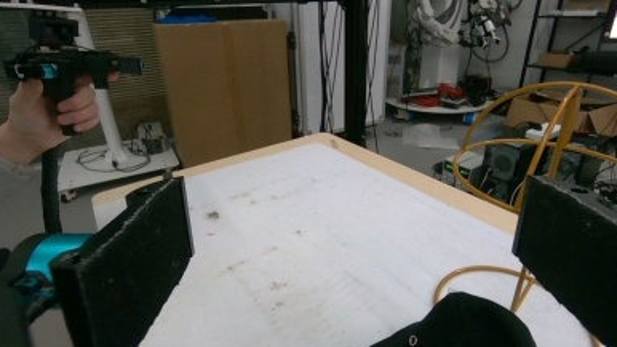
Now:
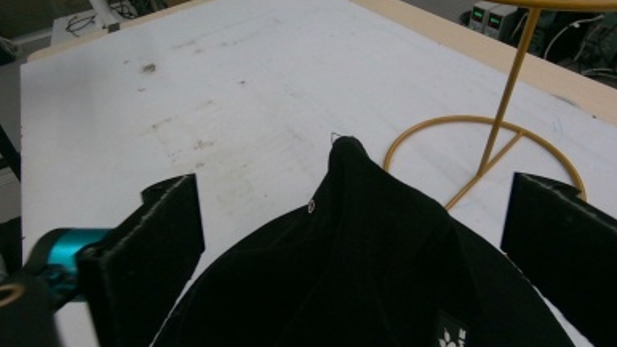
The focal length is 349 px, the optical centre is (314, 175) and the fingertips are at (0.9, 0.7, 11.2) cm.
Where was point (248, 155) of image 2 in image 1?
[319, 296]
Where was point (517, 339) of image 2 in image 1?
out of view
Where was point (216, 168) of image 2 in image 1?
[295, 307]
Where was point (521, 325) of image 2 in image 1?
out of view
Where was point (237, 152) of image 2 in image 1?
[309, 293]
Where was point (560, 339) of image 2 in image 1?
out of view
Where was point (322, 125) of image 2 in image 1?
[375, 271]
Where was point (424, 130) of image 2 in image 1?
[457, 277]
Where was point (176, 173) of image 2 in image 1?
[260, 311]
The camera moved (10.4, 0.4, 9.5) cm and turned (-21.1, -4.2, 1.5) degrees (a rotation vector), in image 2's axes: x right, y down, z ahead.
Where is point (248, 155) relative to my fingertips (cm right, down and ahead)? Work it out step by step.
In image 1: (319, 296)
Lens distortion: small
Corrected for the turn = (319, 296) rotated by (21.1, 4.2, -1.5) degrees = (345, 163)
Parallax in x = 345 − 248 = 97 px
Pixels from centre = 345 − 314 = 31 px
Depth = (focal length × move right − pixels from centre × move ahead) ÷ parallax = (349 × 10.4 − 31 × 9.5) ÷ 97 = (3629.6 − 294.5) ÷ 97 = 3335.1 ÷ 97 = 34.4 cm
Right of the camera = (x − centre x) × depth ÷ focal length = (248 − 314) × 34.4 ÷ 349 = -6.5 cm
Down from the camera = (y − centre y) × depth ÷ focal length = (155 − 175) × 34.4 ÷ 349 = -2.0 cm
From the fingertips = (right, down, depth) − fingertips = (-6.5, -2.0, 34.4) − (0.9, 0.7, 11.2) = (-7.4, -2.7, 23.2) cm
Is that point where the fingertips would close? no
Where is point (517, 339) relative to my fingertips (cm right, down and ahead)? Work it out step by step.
In image 1: out of view, so can't triangulate
Estimated depth ≈ 17.9 cm
Right of the camera = (x − centre x) × depth ÷ focal length = (517 − 314) × 17.9 ÷ 349 = 10.4 cm
Down from the camera = (y − centre y) × depth ÷ focal length = (339 − 175) × 17.9 ÷ 349 = 8.4 cm
From the fingertips = (right, down, depth) − fingertips = (10.4, 8.4, 17.9) − (0.9, 0.7, 11.2) = (9.5, 7.7, 6.7) cm
Is that point where the fingertips would close? no
